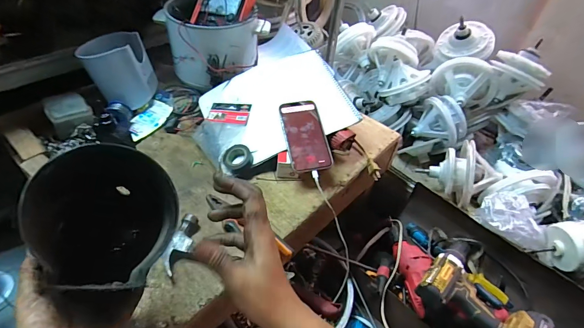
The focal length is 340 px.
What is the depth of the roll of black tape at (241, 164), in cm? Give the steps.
Edge pixels: (222, 164), (249, 149)
Real span ≈ 6.1 cm
Span in pixels = √((249 - 222)² + (164 - 149)²) = 31 px
Depth = focal length · real span / span in pixels = 340 · 6.1 / 31 = 66.9 cm
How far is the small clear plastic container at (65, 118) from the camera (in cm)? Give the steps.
Edge pixels: (45, 98), (67, 137)
Real span ≈ 9.1 cm
Span in pixels = √((67 - 45)² + (137 - 98)²) = 45 px
Depth = focal length · real span / span in pixels = 340 · 9.1 / 45 = 68.8 cm
